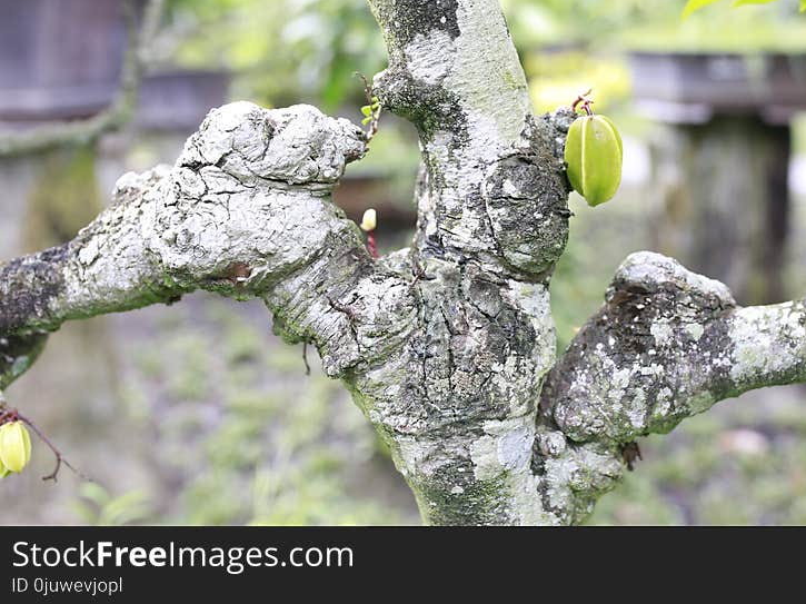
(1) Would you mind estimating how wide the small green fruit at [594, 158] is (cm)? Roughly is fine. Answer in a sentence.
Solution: The physical width of the small green fruit at [594, 158] comes out to 2 centimetres.
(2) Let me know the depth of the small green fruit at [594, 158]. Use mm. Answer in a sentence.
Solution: In this image, the depth of the small green fruit at [594, 158] is roughly 494 millimetres.
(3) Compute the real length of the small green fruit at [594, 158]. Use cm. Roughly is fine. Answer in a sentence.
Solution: Measured along its longest side, the small green fruit at [594, 158] is about 3 centimetres.
